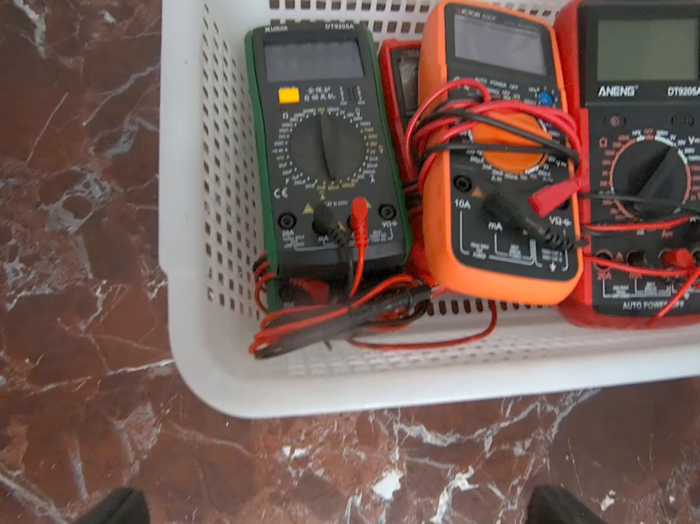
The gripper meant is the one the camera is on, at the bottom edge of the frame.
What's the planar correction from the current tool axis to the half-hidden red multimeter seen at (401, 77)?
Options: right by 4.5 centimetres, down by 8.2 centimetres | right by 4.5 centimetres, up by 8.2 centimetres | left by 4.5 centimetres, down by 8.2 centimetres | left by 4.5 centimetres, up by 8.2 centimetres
right by 4.5 centimetres, up by 8.2 centimetres
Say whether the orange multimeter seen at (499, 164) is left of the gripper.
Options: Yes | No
No
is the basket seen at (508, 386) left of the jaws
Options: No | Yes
No
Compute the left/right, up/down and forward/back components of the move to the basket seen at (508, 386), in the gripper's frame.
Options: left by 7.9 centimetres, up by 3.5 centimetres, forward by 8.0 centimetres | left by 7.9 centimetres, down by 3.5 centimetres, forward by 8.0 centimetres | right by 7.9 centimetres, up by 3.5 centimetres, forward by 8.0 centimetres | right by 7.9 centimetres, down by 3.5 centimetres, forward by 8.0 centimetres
right by 7.9 centimetres, down by 3.5 centimetres, forward by 8.0 centimetres
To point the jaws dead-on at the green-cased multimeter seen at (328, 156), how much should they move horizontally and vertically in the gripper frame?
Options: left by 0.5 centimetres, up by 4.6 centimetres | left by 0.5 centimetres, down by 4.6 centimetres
left by 0.5 centimetres, up by 4.6 centimetres
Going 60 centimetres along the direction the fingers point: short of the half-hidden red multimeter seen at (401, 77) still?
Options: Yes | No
No
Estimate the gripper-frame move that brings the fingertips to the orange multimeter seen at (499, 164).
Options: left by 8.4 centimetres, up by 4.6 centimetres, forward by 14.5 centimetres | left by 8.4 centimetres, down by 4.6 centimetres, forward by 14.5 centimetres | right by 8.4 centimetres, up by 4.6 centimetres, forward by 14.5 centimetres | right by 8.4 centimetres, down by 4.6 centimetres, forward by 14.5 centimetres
right by 8.4 centimetres, up by 4.6 centimetres, forward by 14.5 centimetres
